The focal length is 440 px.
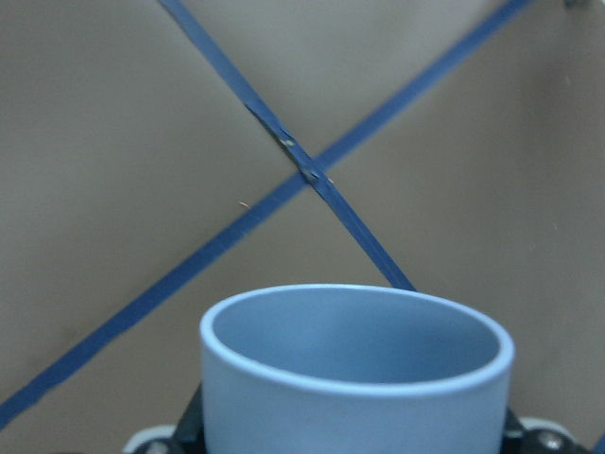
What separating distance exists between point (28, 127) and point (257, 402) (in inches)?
7.81

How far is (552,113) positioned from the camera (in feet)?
0.96

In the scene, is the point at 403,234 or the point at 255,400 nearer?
the point at 255,400

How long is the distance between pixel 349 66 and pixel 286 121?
5.2cm

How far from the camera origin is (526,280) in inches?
10.86

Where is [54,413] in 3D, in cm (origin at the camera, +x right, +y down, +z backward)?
(-11.9, 8.9, -20.9)

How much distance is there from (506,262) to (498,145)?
0.07m

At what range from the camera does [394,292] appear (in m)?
0.16

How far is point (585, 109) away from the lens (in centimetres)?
29.9

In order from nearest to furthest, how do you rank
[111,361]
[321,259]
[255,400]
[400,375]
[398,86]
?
[255,400], [400,375], [111,361], [321,259], [398,86]

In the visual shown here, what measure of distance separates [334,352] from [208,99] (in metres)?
0.16

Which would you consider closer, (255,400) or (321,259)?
(255,400)

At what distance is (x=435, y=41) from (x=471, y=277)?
5.90 inches

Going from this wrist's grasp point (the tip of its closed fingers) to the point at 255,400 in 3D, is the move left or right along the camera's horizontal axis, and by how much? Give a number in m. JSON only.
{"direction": "left", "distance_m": 0.023}

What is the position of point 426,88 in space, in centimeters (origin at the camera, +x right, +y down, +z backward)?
(7.6, -8.7, -27.2)

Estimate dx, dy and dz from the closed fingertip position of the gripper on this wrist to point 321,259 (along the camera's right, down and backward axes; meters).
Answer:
(-0.002, -0.040, -0.086)

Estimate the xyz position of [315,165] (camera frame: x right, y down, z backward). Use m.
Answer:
(0.007, -0.036, -0.251)

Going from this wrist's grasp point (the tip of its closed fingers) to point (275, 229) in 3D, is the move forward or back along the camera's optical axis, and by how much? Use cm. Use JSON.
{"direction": "forward", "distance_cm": 8.2}

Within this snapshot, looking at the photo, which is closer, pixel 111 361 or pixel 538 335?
pixel 111 361

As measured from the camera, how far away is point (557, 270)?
28.2 cm

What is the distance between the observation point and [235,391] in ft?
0.33

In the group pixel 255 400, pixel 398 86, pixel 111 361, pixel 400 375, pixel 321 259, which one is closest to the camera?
pixel 255 400

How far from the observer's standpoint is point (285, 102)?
9.86 inches

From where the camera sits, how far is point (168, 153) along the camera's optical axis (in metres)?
0.23

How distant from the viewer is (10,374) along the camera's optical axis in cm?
20.7

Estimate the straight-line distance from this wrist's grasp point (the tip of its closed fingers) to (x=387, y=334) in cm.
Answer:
3.1

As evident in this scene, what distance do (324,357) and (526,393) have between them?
191 millimetres
